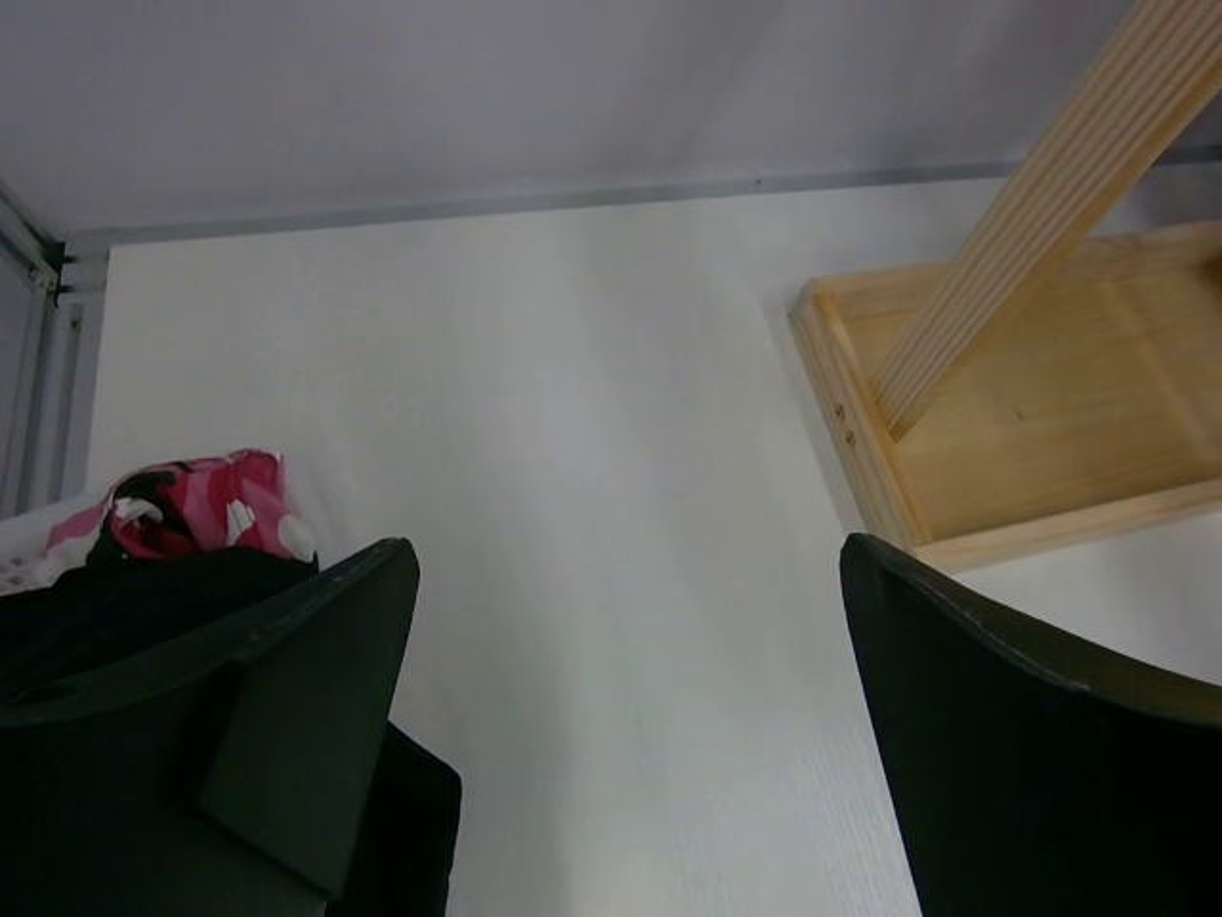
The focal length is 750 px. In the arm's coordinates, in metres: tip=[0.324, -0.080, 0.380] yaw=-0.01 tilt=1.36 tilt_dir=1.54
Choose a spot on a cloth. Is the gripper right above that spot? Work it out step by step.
Cloth: at (167, 511)
Spot straight below the gripper: (576, 756)
Gap right in the picture ≈ -0.211 m
Gap up in the picture ≈ 0.094 m
Picture right, in the arm's axes = (cos(yaw), sin(yaw)) = (cos(-0.01), sin(-0.01)) = (1.000, -0.010)
Picture up, in the arm's axes = (-sin(yaw), cos(yaw)) = (0.010, 1.000)
Move = gap right * picture right + gap up * picture up = -0.211 * (1.000, -0.010) + 0.094 * (0.010, 1.000) = (-0.210, 0.096) m
Target = tip + move = (0.324, -0.080) + (-0.210, 0.096) = (0.114, 0.016) m
Length of the move = sqrt((-0.210)^2 + 0.096^2) = 0.231 m
Lined up (within 0.02 m)? 0.231 >= 0.02, so no
